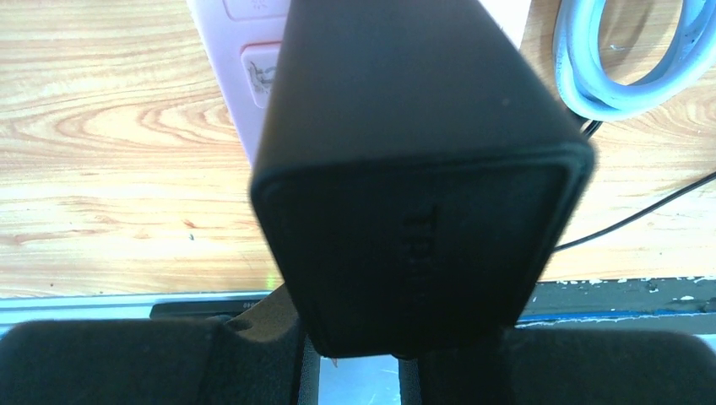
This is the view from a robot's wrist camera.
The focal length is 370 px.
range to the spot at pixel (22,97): 16.4cm.
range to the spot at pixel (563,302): 33.1cm.
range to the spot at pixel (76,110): 17.0cm.
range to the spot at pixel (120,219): 23.0cm.
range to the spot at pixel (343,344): 6.4cm.
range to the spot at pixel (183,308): 30.9cm.
